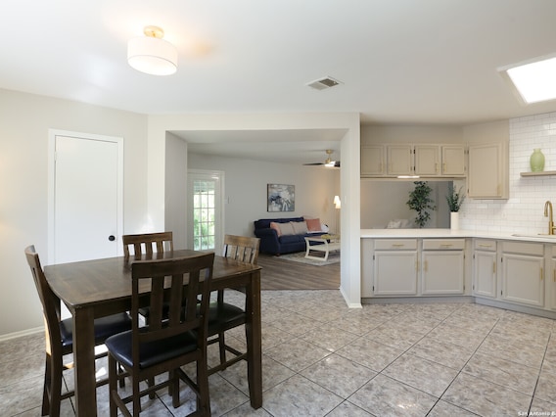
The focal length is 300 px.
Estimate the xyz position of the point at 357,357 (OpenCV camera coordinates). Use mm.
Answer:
(653, 1218, 2460)

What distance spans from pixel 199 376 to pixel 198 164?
18.5 feet

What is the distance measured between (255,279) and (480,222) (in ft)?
11.8

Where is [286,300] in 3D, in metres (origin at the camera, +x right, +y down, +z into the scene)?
(0.11, 1.20, 4.00)

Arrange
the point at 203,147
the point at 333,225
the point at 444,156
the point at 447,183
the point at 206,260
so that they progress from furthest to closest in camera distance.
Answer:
1. the point at 333,225
2. the point at 203,147
3. the point at 447,183
4. the point at 444,156
5. the point at 206,260

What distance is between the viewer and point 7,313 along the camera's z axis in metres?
2.95

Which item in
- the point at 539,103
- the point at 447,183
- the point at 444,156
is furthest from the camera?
the point at 447,183

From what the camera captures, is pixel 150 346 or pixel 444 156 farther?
pixel 444 156

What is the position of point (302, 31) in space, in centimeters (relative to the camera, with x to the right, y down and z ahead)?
(16, -113, 195)

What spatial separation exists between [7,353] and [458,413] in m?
3.47

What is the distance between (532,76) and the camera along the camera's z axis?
8.95 ft

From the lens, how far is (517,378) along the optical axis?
2119 mm

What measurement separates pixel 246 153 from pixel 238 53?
4.57m

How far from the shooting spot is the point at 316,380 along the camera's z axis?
2166 millimetres

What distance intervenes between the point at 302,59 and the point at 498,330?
314cm

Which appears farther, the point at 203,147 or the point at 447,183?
the point at 203,147

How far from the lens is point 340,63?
238cm

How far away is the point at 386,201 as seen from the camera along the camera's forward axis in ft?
18.6

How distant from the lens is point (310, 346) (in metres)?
2.69

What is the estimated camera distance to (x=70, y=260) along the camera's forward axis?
127 inches

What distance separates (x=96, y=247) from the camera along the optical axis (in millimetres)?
3381

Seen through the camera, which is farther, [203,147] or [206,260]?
[203,147]

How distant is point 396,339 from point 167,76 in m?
3.13
